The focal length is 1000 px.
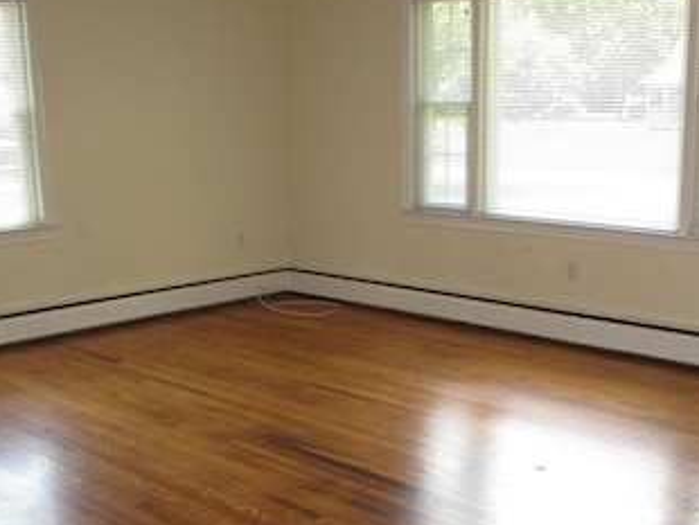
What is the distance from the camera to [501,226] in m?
6.21

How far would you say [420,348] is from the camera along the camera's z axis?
5869 millimetres

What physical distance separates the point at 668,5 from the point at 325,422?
2825 mm

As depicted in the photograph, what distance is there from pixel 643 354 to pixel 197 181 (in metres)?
3.24

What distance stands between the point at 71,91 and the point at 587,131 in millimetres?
3123

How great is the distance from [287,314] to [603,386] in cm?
250

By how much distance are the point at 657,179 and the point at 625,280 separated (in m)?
0.59

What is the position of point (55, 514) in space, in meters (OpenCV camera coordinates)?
(-1.06, 0.91, 3.56)

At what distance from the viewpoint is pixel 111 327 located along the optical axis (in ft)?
21.3

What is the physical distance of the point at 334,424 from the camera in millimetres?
4500

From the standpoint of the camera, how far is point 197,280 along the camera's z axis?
278 inches

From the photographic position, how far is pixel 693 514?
3.48m

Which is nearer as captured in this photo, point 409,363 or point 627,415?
point 627,415

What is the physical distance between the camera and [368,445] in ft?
13.9

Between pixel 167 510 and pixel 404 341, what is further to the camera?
pixel 404 341

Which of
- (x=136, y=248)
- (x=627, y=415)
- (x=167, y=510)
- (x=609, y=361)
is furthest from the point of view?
(x=136, y=248)

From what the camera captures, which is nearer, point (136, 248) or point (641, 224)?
point (641, 224)

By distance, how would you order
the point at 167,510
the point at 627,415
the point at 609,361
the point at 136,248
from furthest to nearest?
the point at 136,248
the point at 609,361
the point at 627,415
the point at 167,510

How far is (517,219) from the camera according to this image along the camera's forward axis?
20.1 ft

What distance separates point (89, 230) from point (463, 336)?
2.48 m

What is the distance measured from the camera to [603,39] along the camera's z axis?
5.61 metres

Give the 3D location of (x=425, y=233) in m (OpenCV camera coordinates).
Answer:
(0.50, -0.19, 6.64)

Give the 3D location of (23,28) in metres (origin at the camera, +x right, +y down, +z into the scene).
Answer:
(-1.92, -1.38, 6.02)
